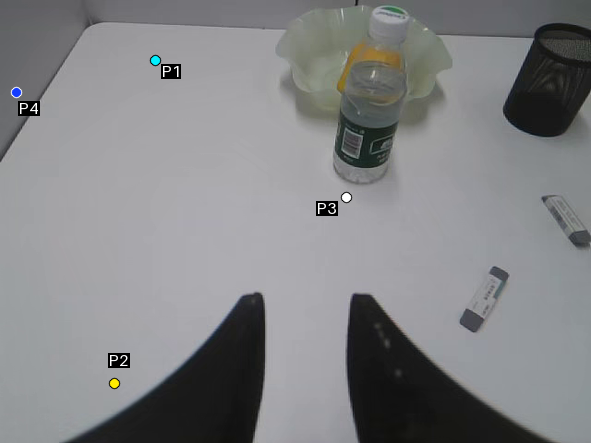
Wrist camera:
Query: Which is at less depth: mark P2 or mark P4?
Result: mark P2
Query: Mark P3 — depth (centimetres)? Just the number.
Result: 46.3
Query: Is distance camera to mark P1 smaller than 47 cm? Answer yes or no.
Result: no
